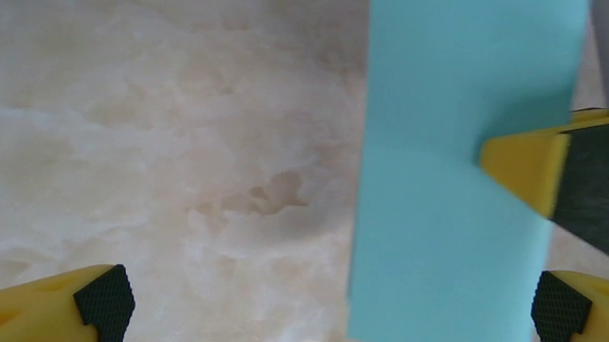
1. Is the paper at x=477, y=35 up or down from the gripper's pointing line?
up
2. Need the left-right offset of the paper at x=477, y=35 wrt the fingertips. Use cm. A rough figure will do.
7 right
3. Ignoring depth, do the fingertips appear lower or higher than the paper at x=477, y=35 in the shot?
lower
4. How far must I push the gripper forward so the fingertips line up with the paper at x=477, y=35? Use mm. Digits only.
118
